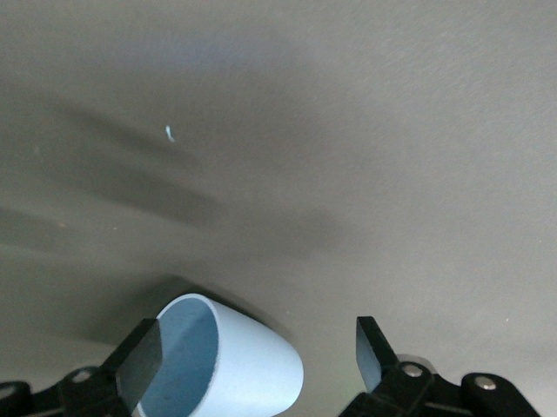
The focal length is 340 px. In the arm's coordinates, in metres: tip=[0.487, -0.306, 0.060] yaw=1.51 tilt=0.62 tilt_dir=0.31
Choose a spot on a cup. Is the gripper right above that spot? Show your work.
Cup: pixel (227, 367)
Going straight down, the gripper lands at: (237, 246)
Gap right in the picture ≈ -0.018 m
Gap up in the picture ≈ -0.029 m
Picture right, in the arm's axes = (cos(yaw), sin(yaw)) = (cos(1.51), sin(1.51)) = (0.061, 0.998)
Picture up, in the arm's axes = (-sin(yaw), cos(yaw)) = (-0.998, 0.061)
Move = gap right × picture right + gap up × picture up = -0.018 × (0.061, 0.998) + (-0.029) × (-0.998, 0.061) = (0.028, -0.020) m
Target = tip + move = (0.487, -0.306) + (0.028, -0.020) = (0.515, -0.326) m
Length of the move = √(0.028² + (-0.020)²) = 0.034 m
Lined up (within 0.02 m)? 0.034 ≥ 0.02, so no
